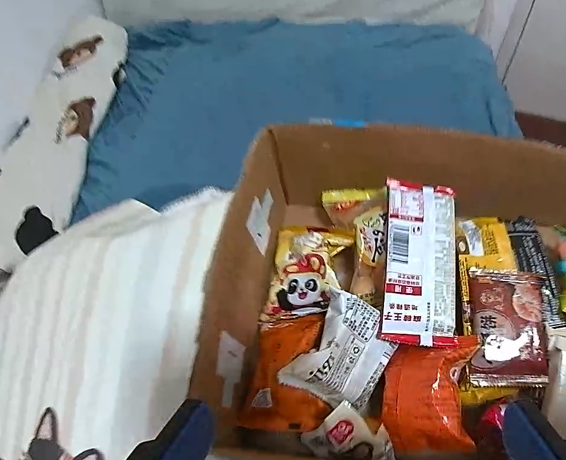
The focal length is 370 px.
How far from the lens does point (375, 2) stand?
123.6cm

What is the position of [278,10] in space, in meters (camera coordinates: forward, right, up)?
(1.305, -0.059, 0.878)

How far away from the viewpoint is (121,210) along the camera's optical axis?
1.567 ft

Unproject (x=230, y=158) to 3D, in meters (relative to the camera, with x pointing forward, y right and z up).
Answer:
(0.939, -0.138, 0.184)

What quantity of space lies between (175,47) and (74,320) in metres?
1.25

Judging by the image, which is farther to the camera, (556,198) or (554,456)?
(556,198)

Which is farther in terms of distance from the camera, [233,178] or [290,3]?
[290,3]

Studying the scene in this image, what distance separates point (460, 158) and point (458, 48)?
110.0cm

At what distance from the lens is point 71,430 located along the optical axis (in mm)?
273

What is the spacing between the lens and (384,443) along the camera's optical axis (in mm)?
222

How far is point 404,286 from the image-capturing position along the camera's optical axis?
264mm

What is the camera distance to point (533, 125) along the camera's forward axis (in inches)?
62.69

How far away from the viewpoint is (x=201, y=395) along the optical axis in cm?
21.4

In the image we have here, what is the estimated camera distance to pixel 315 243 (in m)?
0.32

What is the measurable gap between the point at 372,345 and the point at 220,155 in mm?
780

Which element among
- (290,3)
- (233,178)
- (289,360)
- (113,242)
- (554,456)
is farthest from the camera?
(290,3)

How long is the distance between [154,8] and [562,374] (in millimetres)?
1691

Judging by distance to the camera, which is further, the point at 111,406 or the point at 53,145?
the point at 53,145

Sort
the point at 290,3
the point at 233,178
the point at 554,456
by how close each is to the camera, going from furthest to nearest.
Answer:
the point at 290,3, the point at 233,178, the point at 554,456

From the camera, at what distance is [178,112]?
41.77 inches

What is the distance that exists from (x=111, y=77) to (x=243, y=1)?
584 mm

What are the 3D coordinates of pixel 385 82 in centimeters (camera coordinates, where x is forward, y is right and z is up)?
(104.2, 28.7, 45.7)

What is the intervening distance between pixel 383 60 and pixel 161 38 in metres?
0.85
